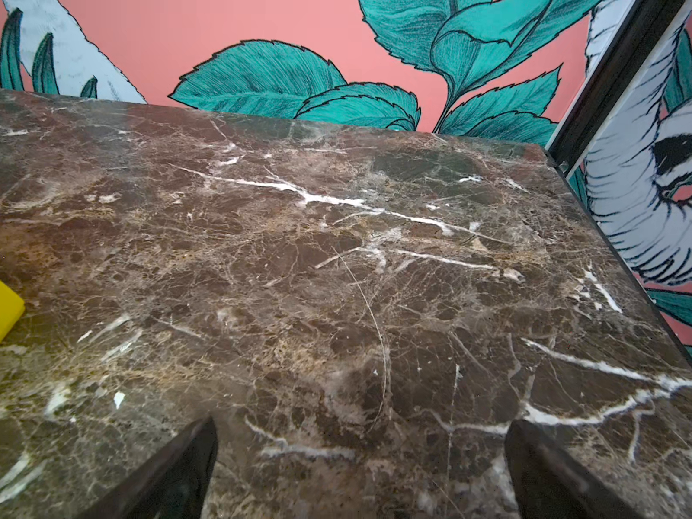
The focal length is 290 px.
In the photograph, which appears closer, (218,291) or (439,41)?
(218,291)

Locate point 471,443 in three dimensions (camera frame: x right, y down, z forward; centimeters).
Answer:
(6.8, 9.4, 15.3)

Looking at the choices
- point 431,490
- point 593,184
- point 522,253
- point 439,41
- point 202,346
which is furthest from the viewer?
point 593,184

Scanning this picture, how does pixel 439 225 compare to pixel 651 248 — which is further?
pixel 651 248

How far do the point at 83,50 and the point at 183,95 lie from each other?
0.113 m

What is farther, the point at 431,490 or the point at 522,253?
the point at 522,253

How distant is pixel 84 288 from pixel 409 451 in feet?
0.748

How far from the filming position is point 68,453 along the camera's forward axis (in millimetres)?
144

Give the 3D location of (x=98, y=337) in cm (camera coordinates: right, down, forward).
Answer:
(-14.9, 4.4, 18.2)

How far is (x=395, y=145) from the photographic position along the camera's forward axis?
346 mm

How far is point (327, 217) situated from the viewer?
260mm

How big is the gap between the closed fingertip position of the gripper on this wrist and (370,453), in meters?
0.070

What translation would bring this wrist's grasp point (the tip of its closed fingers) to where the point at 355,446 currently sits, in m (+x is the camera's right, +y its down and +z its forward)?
(0.002, 0.039, 0.057)

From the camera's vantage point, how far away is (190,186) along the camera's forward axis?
27.7 centimetres

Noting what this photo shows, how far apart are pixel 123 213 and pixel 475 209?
12.28 inches

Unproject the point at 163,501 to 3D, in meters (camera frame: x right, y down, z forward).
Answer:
(-0.045, 0.056, 0.072)

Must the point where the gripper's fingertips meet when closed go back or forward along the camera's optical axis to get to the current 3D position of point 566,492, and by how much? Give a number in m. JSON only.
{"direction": "back", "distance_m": 0.033}

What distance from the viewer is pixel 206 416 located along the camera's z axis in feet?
0.513

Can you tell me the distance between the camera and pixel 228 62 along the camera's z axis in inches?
14.83

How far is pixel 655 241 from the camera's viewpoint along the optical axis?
287mm

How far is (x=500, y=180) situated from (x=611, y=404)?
0.219 metres

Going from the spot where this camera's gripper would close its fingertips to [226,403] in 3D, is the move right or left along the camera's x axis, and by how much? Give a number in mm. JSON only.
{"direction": "left", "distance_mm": 68}

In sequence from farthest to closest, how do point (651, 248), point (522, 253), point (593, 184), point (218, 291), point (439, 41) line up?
point (593, 184) > point (439, 41) > point (651, 248) > point (522, 253) > point (218, 291)

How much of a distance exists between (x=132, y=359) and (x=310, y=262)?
0.122 m

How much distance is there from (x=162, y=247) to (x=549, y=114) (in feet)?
1.563

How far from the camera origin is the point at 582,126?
0.373 metres

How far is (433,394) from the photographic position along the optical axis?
0.168m
